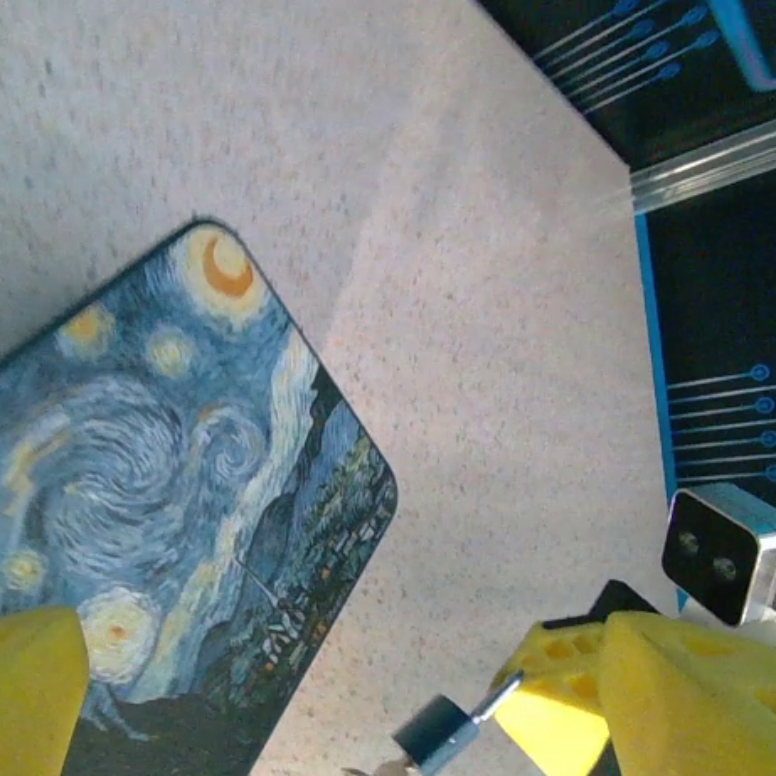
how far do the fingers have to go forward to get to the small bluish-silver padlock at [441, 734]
around 8.0cm
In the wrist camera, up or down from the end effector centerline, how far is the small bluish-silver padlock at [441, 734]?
down by 12.9cm
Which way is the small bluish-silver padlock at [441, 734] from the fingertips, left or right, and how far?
right by 3.5cm
